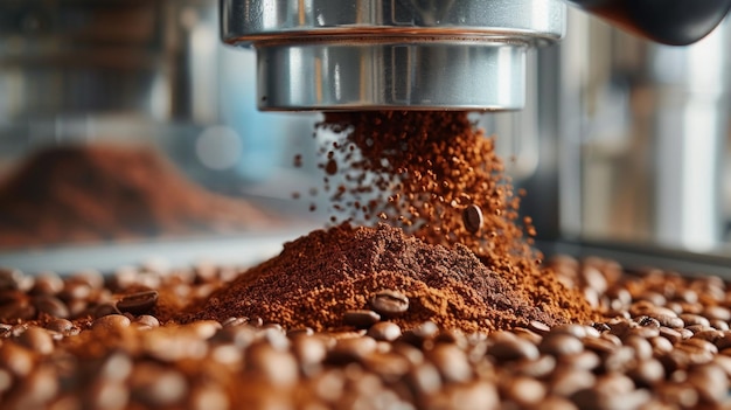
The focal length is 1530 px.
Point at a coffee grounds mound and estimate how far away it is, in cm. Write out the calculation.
Pixel: (367, 272)
Edges: (181, 318), (584, 314)
Size in pixels = sqrt((584 - 181)**2 + (318 - 314)**2) = 403 px
Actual size ~ 9.1 cm
Depth = focal length * actual size / size in pixels = 1530 * 9.1 / 403 = 34.5 cm
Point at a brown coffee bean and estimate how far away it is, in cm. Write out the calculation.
Pixel: (514, 349)
Edges: (488, 348), (538, 352)
Size in pixels = sqrt((538 - 488)**2 + (352 - 348)**2) = 50 px
Actual size ~ 1.0 cm
Depth = focal length * actual size / size in pixels = 1530 * 1.0 / 50 = 30.6 cm
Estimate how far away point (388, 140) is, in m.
0.36
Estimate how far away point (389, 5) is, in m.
0.33
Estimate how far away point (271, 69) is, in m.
0.36
